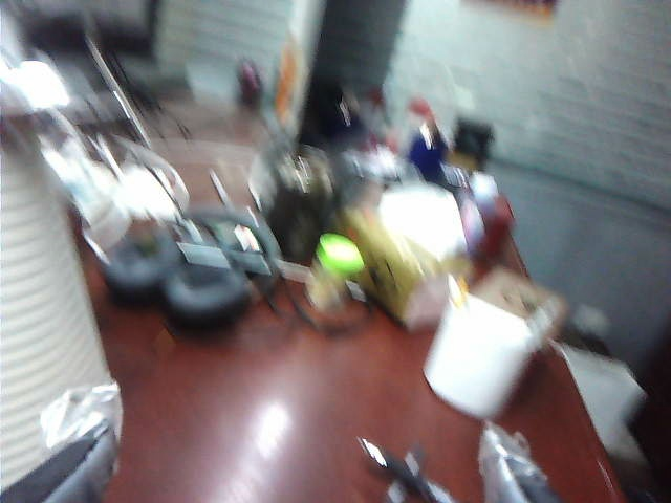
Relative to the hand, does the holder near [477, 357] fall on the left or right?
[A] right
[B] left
A

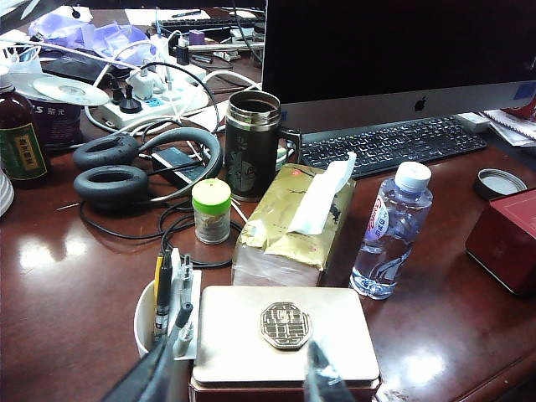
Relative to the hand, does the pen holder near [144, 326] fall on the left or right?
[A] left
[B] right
A

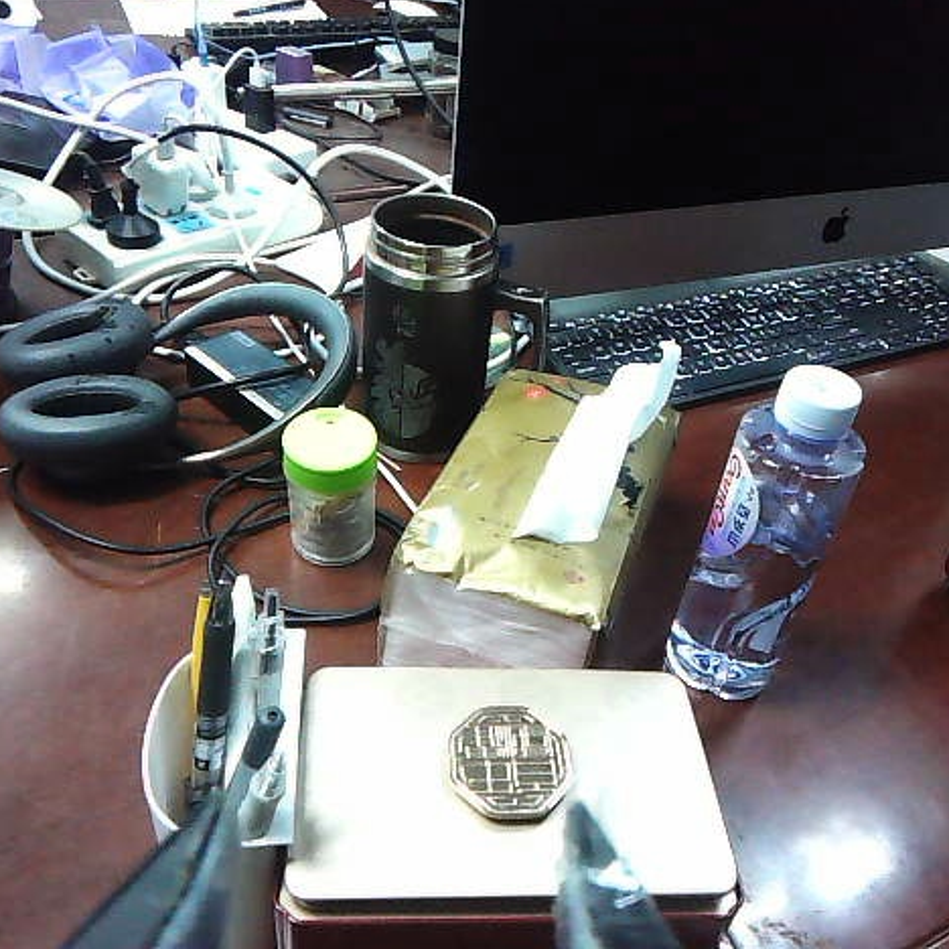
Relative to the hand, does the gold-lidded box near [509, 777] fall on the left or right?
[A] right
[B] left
A

